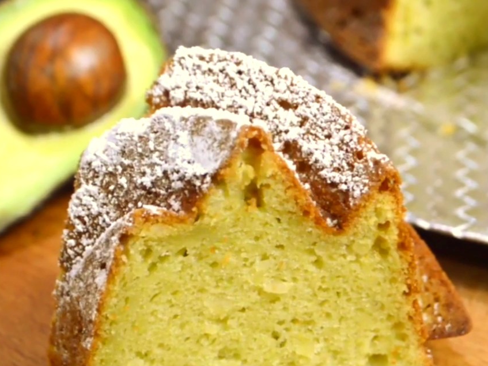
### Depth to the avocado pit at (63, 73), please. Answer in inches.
~14.1 in

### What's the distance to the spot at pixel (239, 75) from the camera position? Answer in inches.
~11.5 in

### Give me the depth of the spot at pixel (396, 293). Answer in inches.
~11.4 in

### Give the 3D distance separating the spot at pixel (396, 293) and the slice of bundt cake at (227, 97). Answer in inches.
~2.3 in

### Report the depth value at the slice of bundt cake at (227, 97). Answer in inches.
~11.3 in

